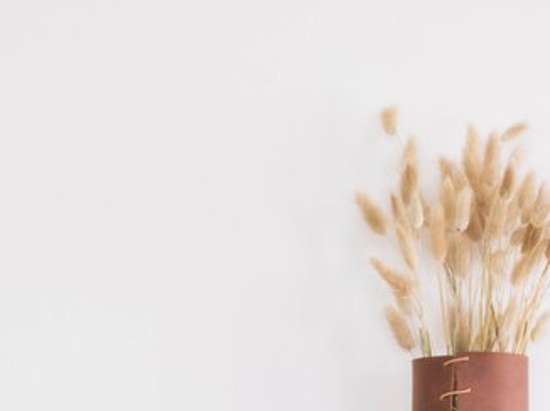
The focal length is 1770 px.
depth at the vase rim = 1112mm
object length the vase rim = 71mm
